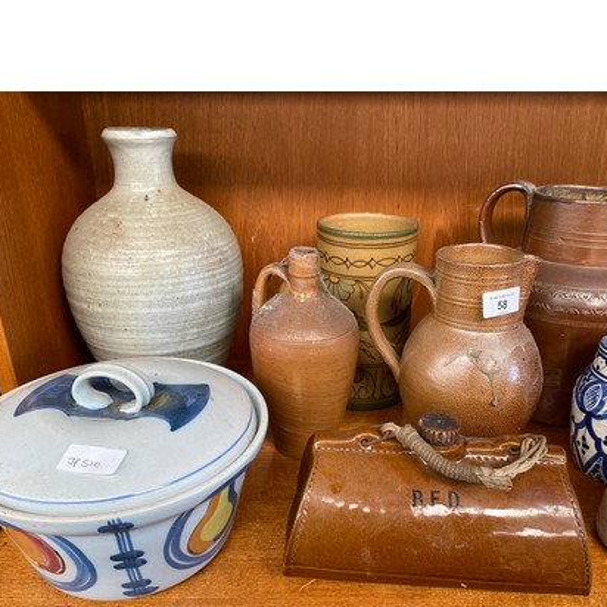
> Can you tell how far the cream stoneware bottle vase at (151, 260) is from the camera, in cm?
94
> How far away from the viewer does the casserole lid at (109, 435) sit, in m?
0.79
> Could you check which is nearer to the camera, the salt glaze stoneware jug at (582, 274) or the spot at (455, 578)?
spot at (455, 578)
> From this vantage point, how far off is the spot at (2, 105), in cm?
90
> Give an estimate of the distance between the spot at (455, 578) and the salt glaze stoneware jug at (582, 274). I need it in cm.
34
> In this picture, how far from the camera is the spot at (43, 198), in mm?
970
